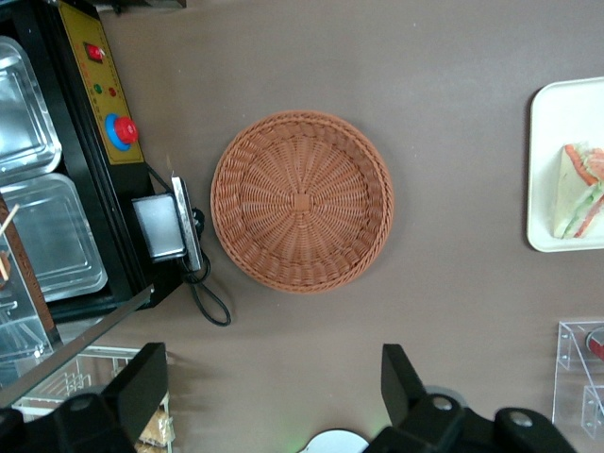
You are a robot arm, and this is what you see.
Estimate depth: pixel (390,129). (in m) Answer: It's 0.592 m away.
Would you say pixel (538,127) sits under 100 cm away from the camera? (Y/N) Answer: Y
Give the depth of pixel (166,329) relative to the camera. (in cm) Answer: Somewhere near 72.3 cm.
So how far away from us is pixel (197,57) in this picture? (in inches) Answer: Somewhere near 23.5 in.
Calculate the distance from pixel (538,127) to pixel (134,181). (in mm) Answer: 646 mm
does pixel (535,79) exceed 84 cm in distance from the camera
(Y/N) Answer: N
